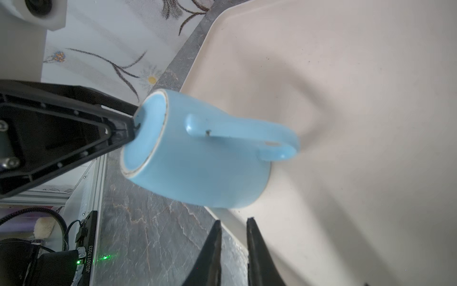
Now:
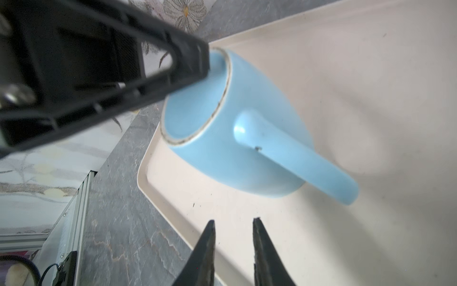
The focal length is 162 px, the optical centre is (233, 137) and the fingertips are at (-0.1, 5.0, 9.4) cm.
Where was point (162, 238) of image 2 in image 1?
[181, 207]
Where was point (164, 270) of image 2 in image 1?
[183, 237]
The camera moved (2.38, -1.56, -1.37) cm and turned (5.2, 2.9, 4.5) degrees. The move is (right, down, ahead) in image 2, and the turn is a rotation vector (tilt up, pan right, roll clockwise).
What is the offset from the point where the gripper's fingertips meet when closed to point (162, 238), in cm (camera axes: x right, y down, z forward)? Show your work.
Same point in image 1: (181, 207)
Lens distortion: small
Corrected for the turn = (181, 207) rotated by (-5.2, -2.9, -4.5) degrees = (176, 231)
Parallax in x = 176 - 162 = 14 px
Pixels from centre = 176 - 233 = -57 px
Depth = (focal length * move right - pixels from centre * move ahead) / parallax = (162 * 2.38 - (-57) * (-1.37)) / 14 = (385.56 - 78.09) / 14 = 307.47 / 14 = 22.0 cm
Right of the camera ~ -9.8 cm
Down from the camera ~ 13.0 cm
From the fingertips = (right, down, depth) - fingertips = (-9.8, 13.0, 22.0) - (-0.1, 5.0, 9.4) = (-9.7, 8.0, 12.6) cm
Between the fingers? no
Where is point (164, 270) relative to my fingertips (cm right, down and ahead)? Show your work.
Same point in image 1: (183, 237)
Lens distortion: small
Corrected for the turn = (183, 237) rotated by (-5.2, -2.9, -4.5) degrees = (180, 265)
Parallax in x = 180 - 164 = 16 px
Pixels from centre = 180 - 233 = -53 px
Depth = (focal length * move right - pixels from centre * move ahead) / parallax = (162 * 2.38 - (-53) * (-1.37)) / 16 = (385.56 - 72.61) / 16 = 312.95 / 16 = 19.6 cm
Right of the camera ~ -8.5 cm
Down from the camera ~ 15.1 cm
From the fingertips = (right, down, depth) - fingertips = (-8.5, 15.1, 19.6) - (-0.1, 5.0, 9.4) = (-8.4, 10.1, 10.2) cm
Between the fingers? no
